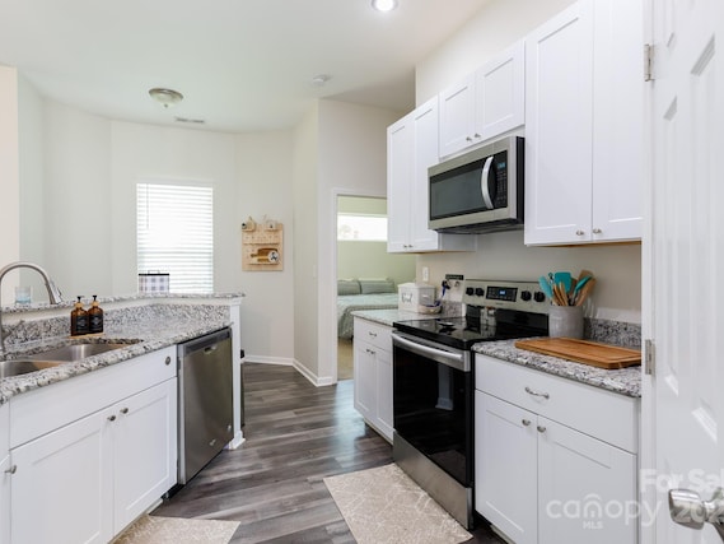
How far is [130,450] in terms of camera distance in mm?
1891

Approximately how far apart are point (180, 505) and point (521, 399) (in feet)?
5.98

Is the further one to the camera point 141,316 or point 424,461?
point 141,316

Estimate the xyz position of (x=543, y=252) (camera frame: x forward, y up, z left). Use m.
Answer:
(2.27, 0.11, -1.00)

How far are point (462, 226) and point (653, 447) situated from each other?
1534mm

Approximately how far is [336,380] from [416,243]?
6.88 feet

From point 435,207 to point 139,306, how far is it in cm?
207

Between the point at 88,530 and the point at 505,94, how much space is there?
106 inches

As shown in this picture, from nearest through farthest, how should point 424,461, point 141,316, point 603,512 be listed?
point 603,512 < point 424,461 < point 141,316

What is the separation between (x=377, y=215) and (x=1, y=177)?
598 cm

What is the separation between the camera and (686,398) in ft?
2.54

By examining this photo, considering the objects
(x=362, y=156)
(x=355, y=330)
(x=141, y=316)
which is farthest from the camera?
(x=362, y=156)

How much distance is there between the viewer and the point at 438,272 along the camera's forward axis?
3243 millimetres

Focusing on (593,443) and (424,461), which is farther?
(424,461)

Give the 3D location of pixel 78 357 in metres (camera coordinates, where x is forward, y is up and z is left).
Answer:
(2.11, -0.43, 1.44)

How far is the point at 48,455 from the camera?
58.1 inches

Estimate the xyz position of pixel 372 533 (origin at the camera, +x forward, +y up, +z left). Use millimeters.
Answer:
(1956, -1231, -48)

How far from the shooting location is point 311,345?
4.55 meters

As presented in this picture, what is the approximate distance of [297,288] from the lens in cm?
508

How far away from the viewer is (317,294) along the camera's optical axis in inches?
172

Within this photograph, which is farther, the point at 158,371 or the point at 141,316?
the point at 141,316

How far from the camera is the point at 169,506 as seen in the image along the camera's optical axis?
2175 mm

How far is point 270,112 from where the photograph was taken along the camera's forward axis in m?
4.65
